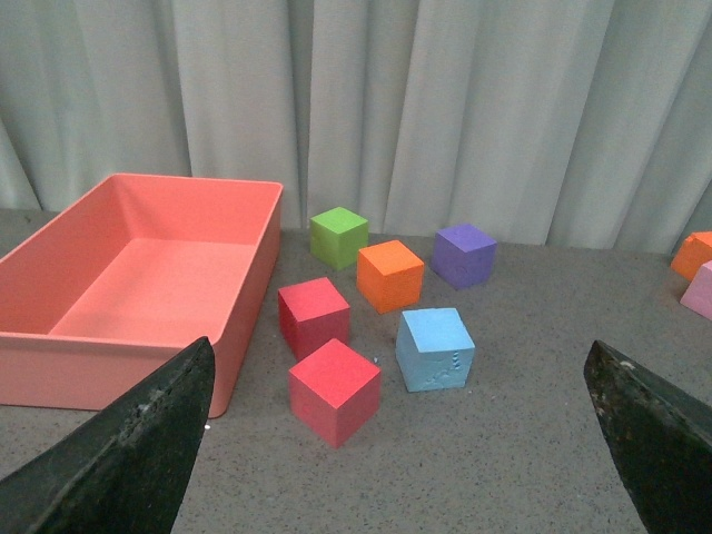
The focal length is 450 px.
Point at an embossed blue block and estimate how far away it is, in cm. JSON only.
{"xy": [434, 342], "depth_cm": 42.9}
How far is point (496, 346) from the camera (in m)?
0.516
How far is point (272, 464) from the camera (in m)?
0.373
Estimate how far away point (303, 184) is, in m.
0.696
